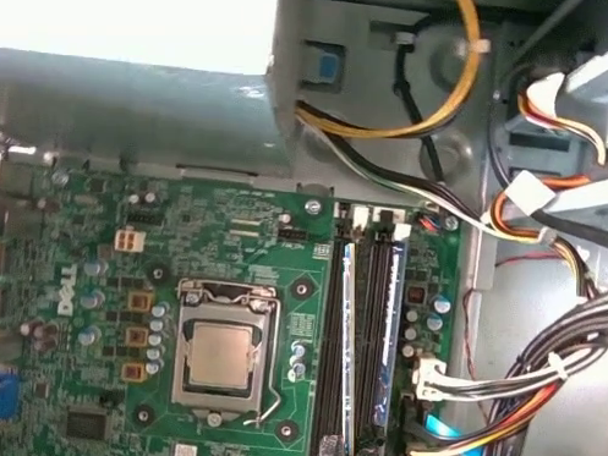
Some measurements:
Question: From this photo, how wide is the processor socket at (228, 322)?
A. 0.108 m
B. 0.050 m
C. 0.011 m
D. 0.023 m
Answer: B

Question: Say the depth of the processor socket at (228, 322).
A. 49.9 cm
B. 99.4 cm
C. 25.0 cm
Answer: C

